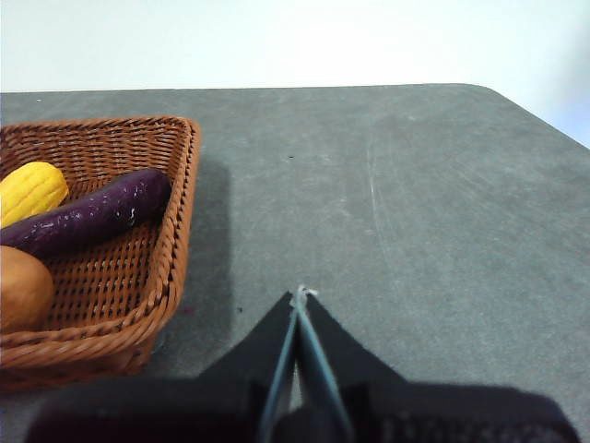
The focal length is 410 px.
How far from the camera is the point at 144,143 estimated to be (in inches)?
16.00

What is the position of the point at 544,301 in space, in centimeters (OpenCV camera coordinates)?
(17.5, 5.9, 30.2)

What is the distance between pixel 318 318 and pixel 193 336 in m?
0.18

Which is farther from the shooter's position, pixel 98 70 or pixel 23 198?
pixel 98 70

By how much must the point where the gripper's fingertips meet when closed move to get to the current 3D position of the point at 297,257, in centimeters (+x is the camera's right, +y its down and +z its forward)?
(-0.4, 0.4, 20.3)

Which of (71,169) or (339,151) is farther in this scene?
(339,151)

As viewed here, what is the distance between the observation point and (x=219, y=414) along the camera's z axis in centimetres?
5.2

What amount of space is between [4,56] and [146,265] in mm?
551

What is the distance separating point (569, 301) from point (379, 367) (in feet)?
0.93

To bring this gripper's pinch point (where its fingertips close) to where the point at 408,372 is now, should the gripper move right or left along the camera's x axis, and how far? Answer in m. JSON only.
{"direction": "right", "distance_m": 0.064}

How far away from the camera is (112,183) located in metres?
0.32

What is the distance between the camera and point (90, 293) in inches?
11.16

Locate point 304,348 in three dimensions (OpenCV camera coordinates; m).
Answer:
(0.001, 0.033, 0.106)

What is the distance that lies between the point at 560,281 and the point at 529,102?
58.5cm

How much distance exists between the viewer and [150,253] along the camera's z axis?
321mm

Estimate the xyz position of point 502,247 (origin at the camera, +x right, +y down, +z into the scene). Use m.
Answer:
(0.170, 0.023, 0.355)

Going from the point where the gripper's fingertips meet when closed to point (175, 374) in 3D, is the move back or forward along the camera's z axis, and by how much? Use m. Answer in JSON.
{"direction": "forward", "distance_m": 0.111}

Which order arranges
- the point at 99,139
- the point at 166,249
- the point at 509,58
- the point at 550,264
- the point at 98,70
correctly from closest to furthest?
the point at 166,249, the point at 550,264, the point at 99,139, the point at 98,70, the point at 509,58

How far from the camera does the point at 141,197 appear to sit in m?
0.32

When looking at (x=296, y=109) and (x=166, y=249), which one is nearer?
(x=166, y=249)

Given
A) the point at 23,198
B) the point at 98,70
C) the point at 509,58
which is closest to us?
the point at 23,198

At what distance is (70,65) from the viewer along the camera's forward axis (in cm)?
65.7

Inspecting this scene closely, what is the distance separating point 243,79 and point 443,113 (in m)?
0.33

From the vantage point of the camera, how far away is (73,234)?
28.3 centimetres

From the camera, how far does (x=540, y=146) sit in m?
0.53

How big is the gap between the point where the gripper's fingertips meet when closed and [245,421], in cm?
8.1

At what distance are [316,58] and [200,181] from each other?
0.37 m
